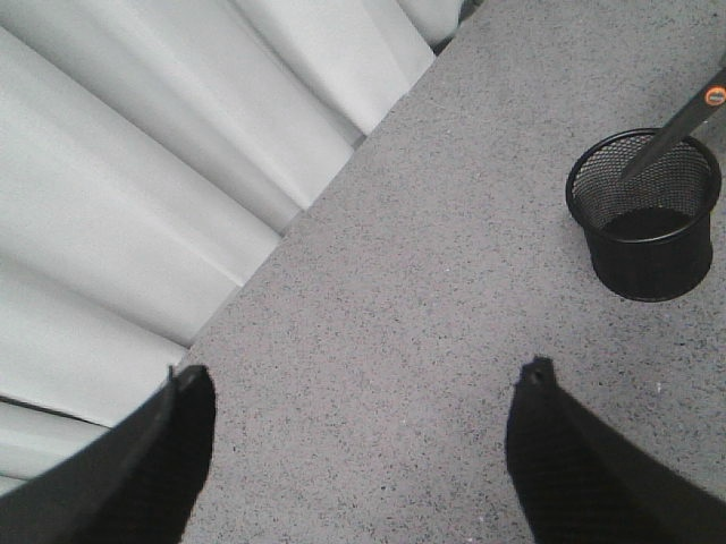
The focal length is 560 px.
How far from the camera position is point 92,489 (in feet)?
0.228

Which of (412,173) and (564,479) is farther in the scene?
(412,173)

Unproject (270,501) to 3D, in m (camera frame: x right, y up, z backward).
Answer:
(-0.078, -0.211, -0.472)

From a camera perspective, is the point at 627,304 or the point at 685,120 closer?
the point at 685,120

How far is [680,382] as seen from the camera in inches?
15.05

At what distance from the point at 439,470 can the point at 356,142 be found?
376mm

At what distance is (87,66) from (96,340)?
0.794ft

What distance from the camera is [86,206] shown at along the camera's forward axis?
0.465 meters

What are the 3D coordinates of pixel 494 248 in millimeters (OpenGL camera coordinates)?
(116, 1, -498)

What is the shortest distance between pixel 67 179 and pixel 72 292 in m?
0.120

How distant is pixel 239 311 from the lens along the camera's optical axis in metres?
0.597

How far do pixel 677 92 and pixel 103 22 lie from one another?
475mm

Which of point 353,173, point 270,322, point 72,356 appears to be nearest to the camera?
point 72,356

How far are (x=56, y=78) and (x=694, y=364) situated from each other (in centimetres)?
49.1

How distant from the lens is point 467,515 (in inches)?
15.73

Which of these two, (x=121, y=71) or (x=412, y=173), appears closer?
(x=121, y=71)

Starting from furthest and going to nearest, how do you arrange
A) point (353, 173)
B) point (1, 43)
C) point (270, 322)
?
1. point (353, 173)
2. point (270, 322)
3. point (1, 43)

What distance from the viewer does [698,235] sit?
350mm

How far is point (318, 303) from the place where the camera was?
21.85 inches

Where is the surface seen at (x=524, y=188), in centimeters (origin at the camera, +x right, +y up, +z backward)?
(14.8, 5.6, -51.6)

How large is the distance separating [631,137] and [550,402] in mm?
333

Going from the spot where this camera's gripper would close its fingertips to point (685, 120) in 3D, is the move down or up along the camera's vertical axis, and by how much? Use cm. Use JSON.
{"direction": "up", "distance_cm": 10.7}

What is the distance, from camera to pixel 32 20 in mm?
406

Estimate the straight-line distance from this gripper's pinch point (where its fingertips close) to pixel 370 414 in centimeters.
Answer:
37.0

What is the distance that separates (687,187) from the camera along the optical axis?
1.269 feet

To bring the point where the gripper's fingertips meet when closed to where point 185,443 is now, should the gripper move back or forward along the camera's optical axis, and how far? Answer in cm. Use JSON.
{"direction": "back", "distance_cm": 2.1}

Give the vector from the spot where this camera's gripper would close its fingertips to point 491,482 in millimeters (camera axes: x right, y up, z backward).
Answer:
(92, -134, -287)
